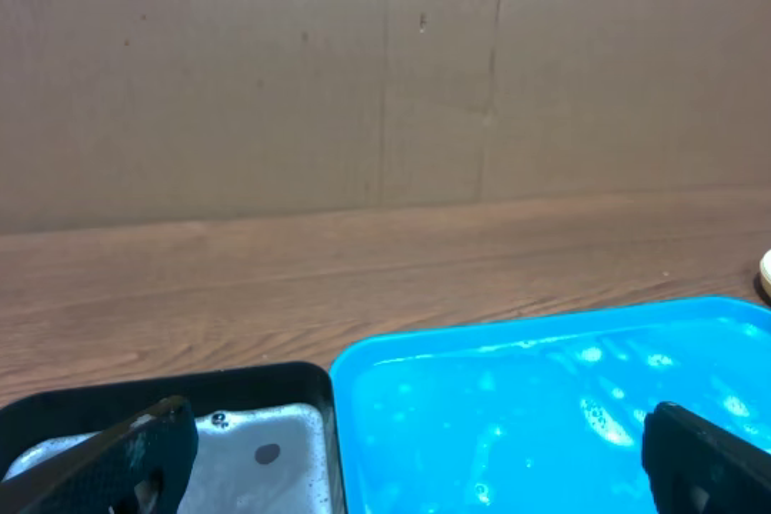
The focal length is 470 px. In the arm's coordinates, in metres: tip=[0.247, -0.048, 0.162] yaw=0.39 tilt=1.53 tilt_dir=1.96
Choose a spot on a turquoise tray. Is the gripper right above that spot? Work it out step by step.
Turquoise tray: pixel (563, 400)
Going straight down, the gripper lands: below the image
Error right in the image ≈ 0.113 m
Error up in the image ≈ 0.178 m
Image right, in the arm's axes = (cos(yaw), sin(yaw)) = (cos(0.39), sin(0.39)) = (0.925, 0.380)
Image up, in the arm's axes = (-sin(yaw), cos(yaw)) = (-0.380, 0.925)
Move = error right × image right + error up × image up = 0.113 × (0.925, 0.380) + 0.178 × (-0.380, 0.925) = (0.037, 0.208) m
Target = tip + move = (0.247, -0.048) + (0.037, 0.208) = (0.284, 0.160) m
Length of the move = √(0.037² + 0.208²) = 0.211 m
Lined up (within 0.02 m)? 0.211 ≥ 0.02, so no
